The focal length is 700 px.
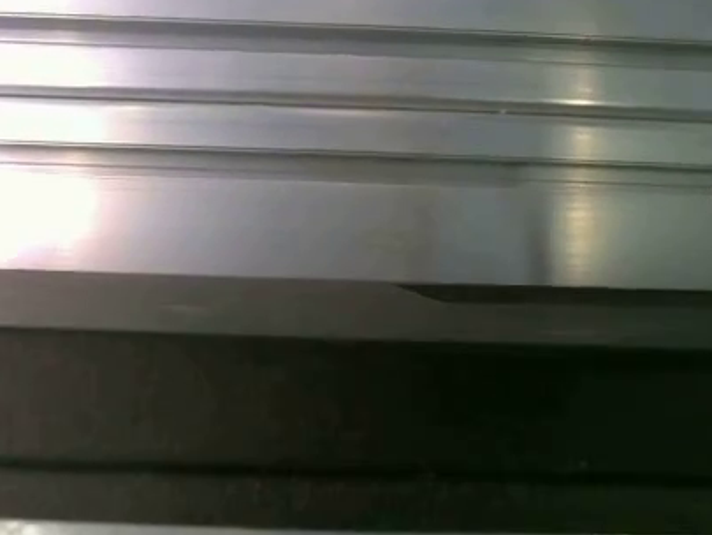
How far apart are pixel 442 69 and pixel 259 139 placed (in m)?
0.06

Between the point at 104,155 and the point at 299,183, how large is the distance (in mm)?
63

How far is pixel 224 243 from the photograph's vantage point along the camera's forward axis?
222 millimetres

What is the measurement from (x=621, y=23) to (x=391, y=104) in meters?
0.08

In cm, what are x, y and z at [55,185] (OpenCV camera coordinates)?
(-9.5, -2.6, 21.9)

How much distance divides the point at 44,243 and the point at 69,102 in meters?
0.04

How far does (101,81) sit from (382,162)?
93 mm

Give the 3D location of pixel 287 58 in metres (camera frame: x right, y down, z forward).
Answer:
(-0.022, -0.066, 0.219)

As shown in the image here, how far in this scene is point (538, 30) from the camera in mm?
220

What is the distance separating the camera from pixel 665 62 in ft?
0.73

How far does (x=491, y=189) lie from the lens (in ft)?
0.74

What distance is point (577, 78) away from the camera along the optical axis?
0.22 m

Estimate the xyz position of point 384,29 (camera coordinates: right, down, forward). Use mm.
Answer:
(9, -76, 219)

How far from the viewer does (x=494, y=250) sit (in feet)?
0.74

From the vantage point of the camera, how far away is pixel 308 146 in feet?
0.73

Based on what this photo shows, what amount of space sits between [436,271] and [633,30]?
3.96 inches

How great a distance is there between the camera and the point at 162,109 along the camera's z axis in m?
0.22

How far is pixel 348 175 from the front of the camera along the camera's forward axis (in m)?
0.22
